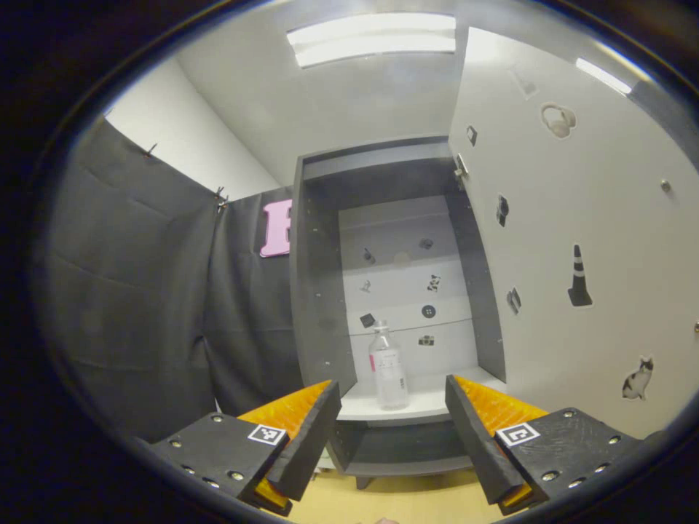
Q1. I want to know how far point (553, 220) is from point (345, 129).
1: 26.6 centimetres 2: 55.6 centimetres 3: 243.7 centimetres 4: 116.4 centimetres
A1. 3

Q2. Let me know the depth of point (241, 341).
1: 95.8 centimetres 2: 156.0 centimetres
A2. 1

Q3. how far away is point (341, 322) from the camera in this shot
1: 63.9 centimetres 2: 30.1 centimetres 3: 43.9 centimetres
A3. 1

Q4. Give an estimate of the distance between point (295, 217) and point (341, 322).
1: 8.8 centimetres 2: 22.1 centimetres 3: 35.0 centimetres 4: 14.0 centimetres
A4. 3

Q5. What is the depth value of point (553, 220)?
1: 4.6 centimetres 2: 16.7 centimetres 3: 8.8 centimetres 4: 2.5 centimetres
A5. 2

Q6. Camera distance of point (345, 129)?
1: 206.3 centimetres 2: 303.8 centimetres 3: 140.1 centimetres
A6. 1

Q7. Measure the straight-line distance from point (462, 142) to point (563, 175).
1: 14.9 centimetres 2: 29.8 centimetres
A7. 2

Q8. the depth at point (295, 217)?
1: 101.7 centimetres 2: 48.6 centimetres
A8. 2

